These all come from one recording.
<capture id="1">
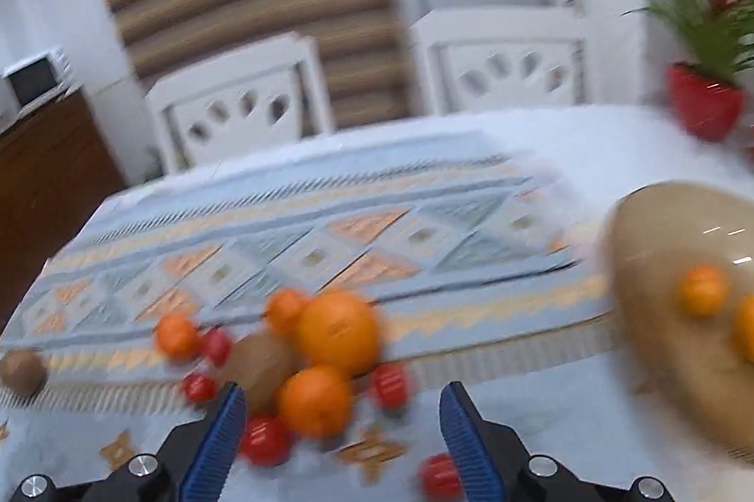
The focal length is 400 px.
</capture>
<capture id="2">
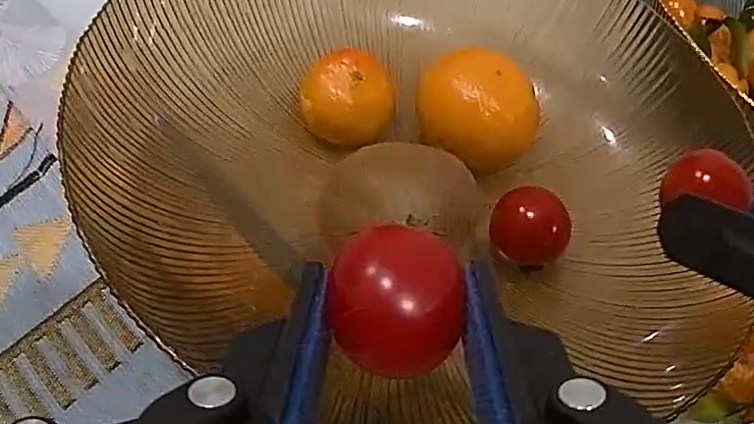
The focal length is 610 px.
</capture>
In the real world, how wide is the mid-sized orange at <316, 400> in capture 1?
Just about 0.046 meters.
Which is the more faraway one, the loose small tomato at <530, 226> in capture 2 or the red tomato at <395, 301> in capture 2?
The loose small tomato, I'd say.
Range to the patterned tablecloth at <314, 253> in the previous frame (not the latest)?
Estimated at 0.371 meters.
